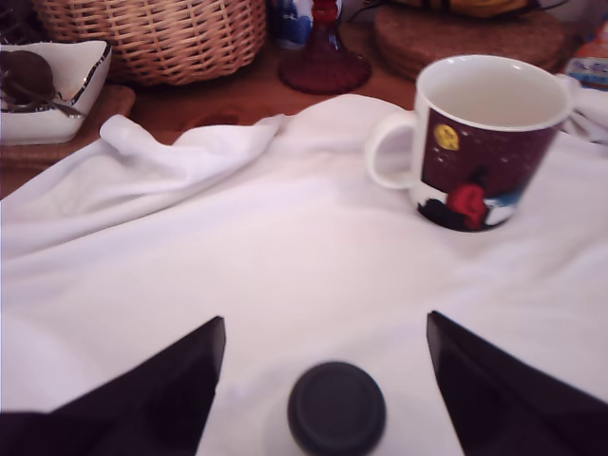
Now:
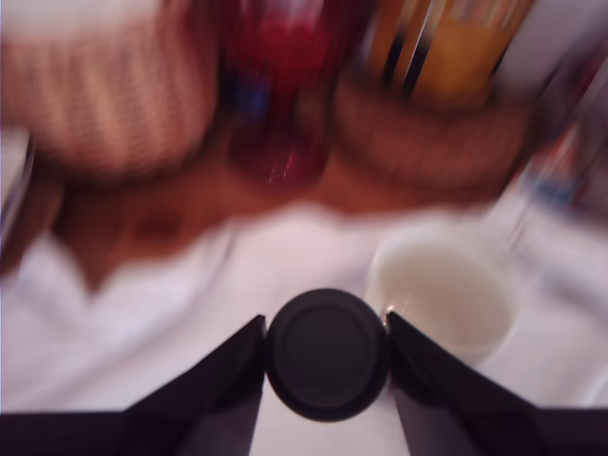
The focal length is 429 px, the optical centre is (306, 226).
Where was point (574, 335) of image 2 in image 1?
out of view
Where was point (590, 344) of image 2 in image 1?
out of view
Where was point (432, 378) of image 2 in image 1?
on the gripper
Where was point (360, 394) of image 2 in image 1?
on the gripper
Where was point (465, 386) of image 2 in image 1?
on the gripper
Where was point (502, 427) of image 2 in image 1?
on the gripper
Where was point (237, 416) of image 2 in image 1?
on the gripper
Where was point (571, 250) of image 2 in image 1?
out of view
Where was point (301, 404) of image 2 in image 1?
on the gripper
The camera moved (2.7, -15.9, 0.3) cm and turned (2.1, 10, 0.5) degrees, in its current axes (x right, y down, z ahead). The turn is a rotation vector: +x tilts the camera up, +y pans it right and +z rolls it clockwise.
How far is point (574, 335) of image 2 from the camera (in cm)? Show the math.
In image 1: out of view, so can't triangulate
Depth by eye: about 33.3 cm
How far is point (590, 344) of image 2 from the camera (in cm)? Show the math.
In image 1: out of view, so can't triangulate
Depth by eye: about 32.7 cm
